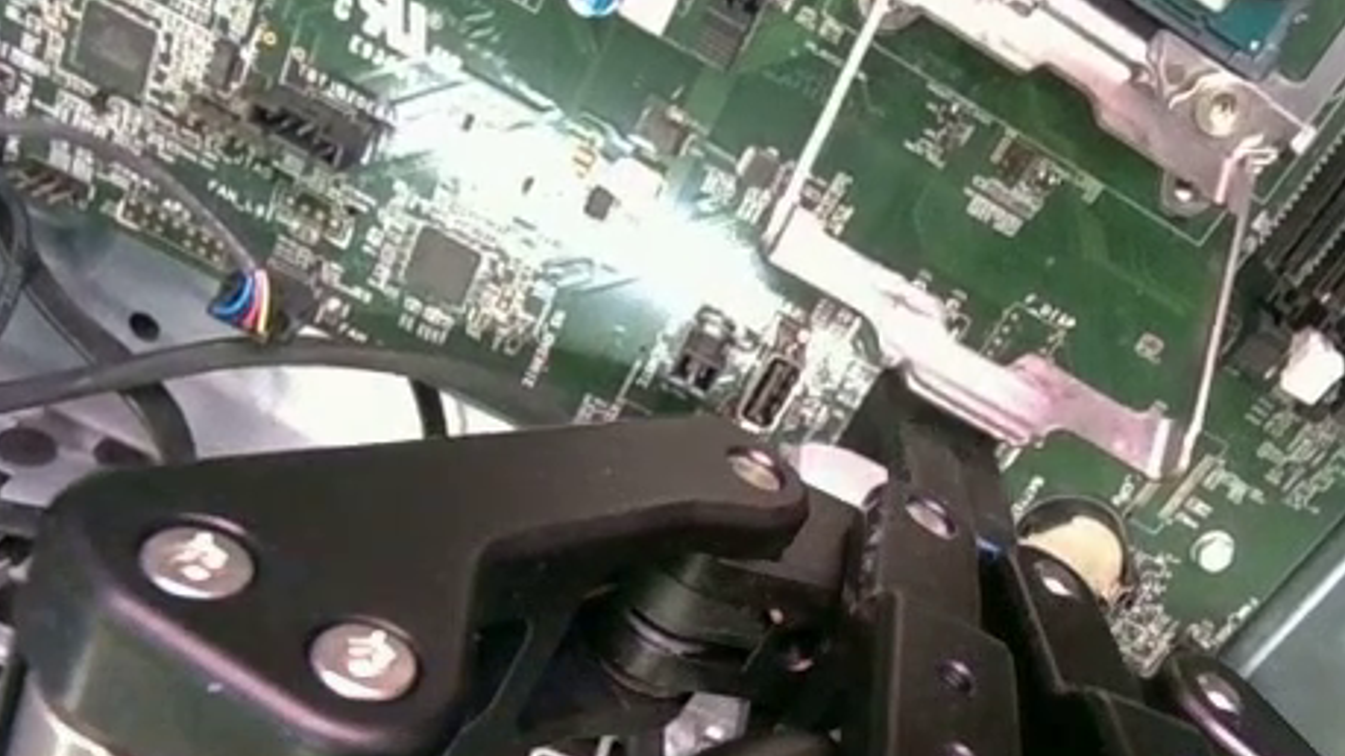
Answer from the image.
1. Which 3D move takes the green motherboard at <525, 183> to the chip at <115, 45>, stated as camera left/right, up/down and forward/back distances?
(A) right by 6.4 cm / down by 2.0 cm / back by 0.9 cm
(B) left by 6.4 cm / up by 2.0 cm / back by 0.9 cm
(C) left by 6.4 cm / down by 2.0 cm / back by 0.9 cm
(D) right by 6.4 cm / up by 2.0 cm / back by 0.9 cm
B
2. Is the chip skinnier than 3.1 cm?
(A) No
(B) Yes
B
